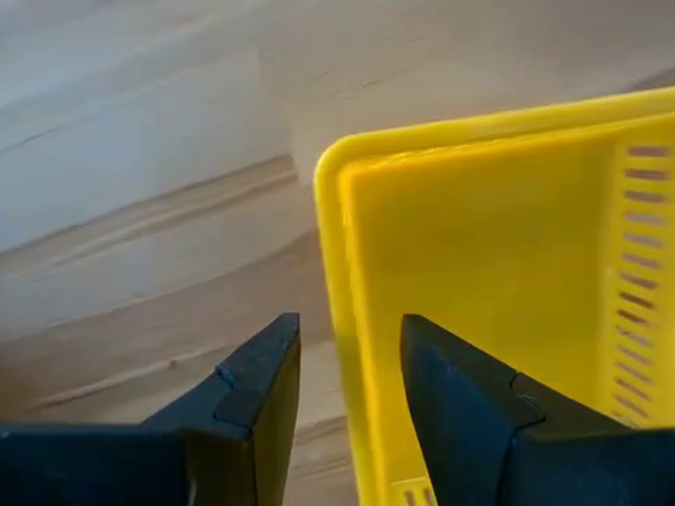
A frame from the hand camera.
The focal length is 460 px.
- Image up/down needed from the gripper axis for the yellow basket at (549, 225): up
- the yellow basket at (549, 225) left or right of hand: right
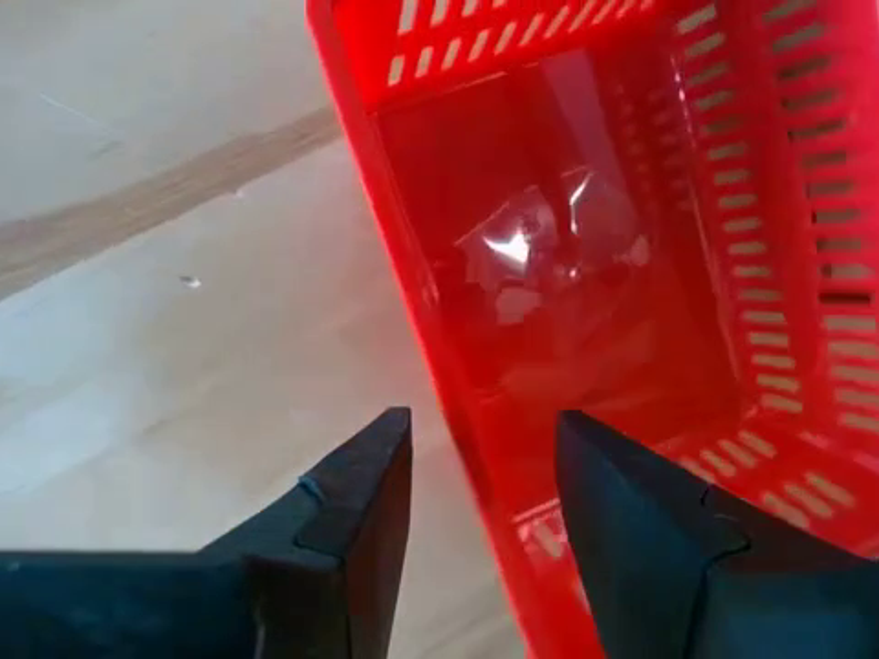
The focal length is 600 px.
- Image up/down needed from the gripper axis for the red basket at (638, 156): up
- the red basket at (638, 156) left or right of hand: right
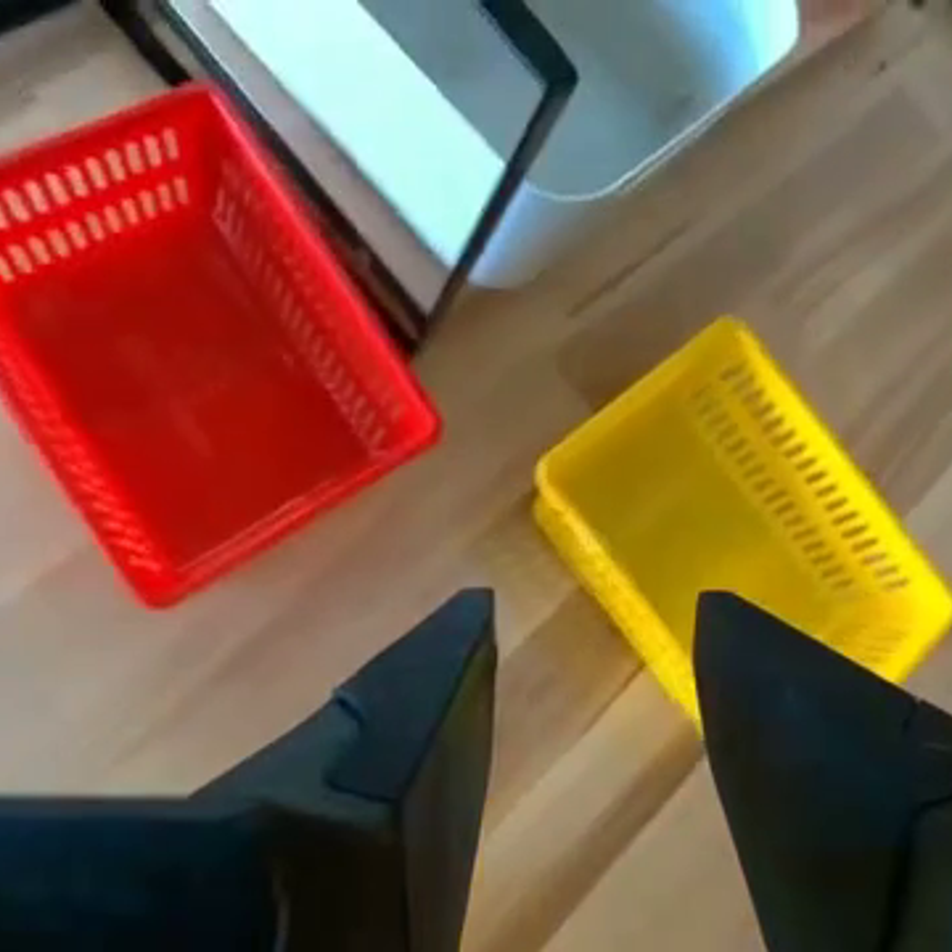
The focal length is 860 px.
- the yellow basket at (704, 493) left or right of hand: right
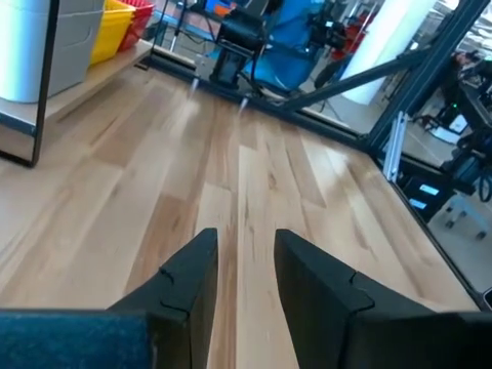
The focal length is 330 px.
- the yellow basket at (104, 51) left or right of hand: left
